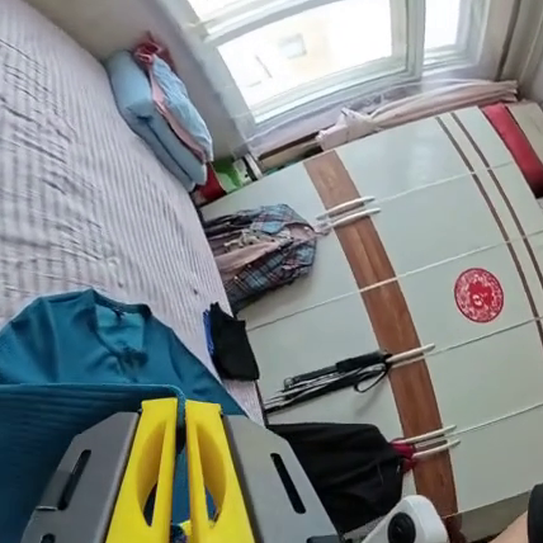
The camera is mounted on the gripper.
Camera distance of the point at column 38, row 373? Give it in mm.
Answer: About 401 mm
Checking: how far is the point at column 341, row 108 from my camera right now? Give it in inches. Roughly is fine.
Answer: About 100 in
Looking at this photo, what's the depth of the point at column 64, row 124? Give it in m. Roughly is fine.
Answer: About 0.81 m
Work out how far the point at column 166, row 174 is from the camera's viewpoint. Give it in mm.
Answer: About 1482 mm
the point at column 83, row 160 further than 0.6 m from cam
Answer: Yes
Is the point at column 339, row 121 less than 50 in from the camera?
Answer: No
